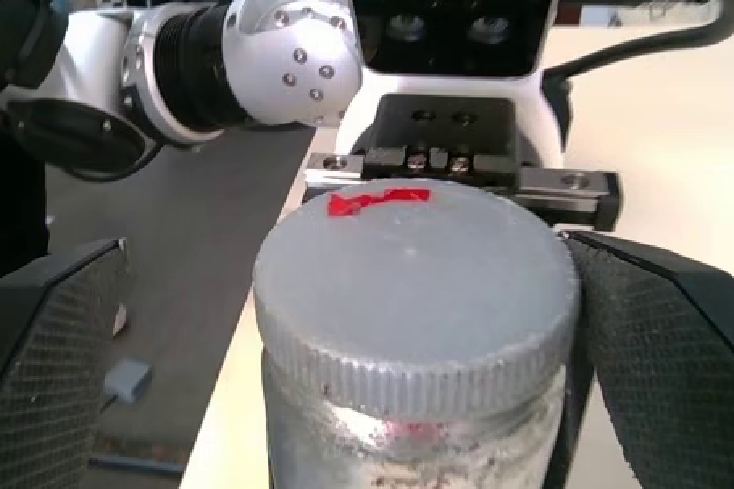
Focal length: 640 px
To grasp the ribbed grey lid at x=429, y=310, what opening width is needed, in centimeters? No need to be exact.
4
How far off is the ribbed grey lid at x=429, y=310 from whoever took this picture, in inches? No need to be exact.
3
